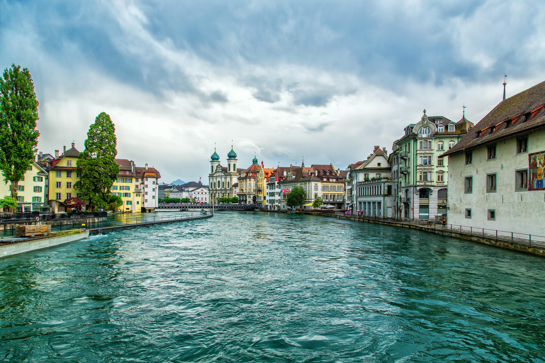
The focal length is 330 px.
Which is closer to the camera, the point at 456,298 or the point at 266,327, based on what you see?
the point at 266,327

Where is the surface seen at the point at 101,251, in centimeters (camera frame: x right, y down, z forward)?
(-1274, 523, 2475)

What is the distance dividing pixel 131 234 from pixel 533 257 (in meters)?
36.3

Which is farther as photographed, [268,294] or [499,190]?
[499,190]

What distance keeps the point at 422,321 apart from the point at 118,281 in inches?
532

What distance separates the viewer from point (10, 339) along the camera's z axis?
31.9 ft

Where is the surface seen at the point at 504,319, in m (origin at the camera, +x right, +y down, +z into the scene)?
(8.04, 4.78, 11.53)

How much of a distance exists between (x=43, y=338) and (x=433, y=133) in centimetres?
5344

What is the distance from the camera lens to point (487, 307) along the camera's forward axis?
41.5 feet

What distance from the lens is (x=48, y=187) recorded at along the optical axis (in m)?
71.1

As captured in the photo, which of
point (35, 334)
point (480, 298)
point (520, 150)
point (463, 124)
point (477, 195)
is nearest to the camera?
point (35, 334)

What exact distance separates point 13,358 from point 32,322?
256 centimetres

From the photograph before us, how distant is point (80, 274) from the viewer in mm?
17453

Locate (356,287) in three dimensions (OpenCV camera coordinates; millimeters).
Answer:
(3906, 4960, 15578)

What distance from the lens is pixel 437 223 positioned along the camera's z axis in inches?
1737

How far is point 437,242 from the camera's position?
30.4 m

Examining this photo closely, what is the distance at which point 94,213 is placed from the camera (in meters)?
53.7

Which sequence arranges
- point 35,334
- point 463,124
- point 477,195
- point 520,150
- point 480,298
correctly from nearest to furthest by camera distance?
point 35,334 → point 480,298 → point 520,150 → point 477,195 → point 463,124

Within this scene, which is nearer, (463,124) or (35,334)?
(35,334)

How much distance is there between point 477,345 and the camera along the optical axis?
966cm

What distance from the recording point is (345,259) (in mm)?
22766

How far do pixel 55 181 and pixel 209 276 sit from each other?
68349mm

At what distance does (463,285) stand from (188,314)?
1254cm
